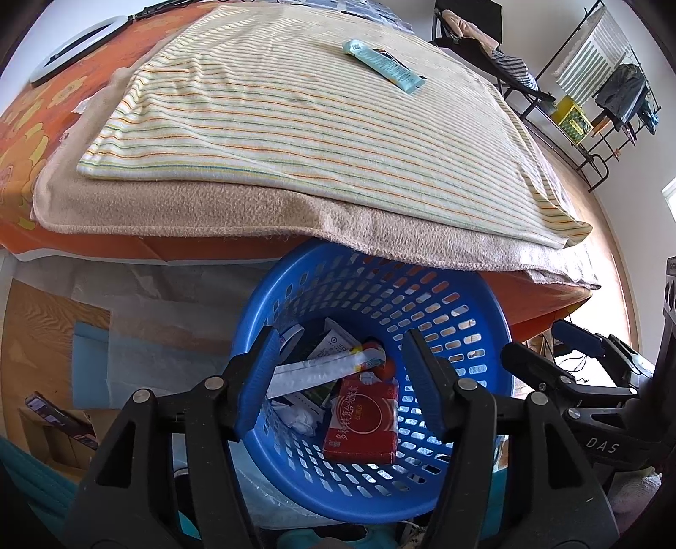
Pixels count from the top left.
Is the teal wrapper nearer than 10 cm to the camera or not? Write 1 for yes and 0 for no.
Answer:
0
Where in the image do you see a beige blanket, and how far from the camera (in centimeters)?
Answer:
211,207, 12.1 cm
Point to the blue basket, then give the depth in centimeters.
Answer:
473,321, 24.7 cm
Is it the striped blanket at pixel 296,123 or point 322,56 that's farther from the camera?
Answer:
Depth comparison of the striped blanket at pixel 296,123 and point 322,56: the farther is point 322,56.
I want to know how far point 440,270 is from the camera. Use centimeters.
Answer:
Along the camera's viewing axis, point 440,270 is 25.1 cm out.
